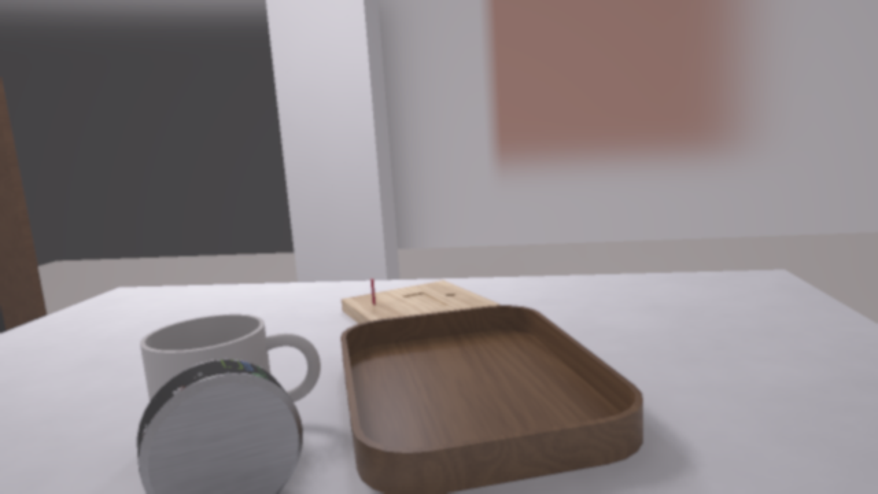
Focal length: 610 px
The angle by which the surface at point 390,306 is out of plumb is 90 deg.
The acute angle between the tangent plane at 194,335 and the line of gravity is 0 deg.
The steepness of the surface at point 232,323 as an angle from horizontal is 90 deg.
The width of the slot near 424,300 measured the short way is 2.8 centimeters.
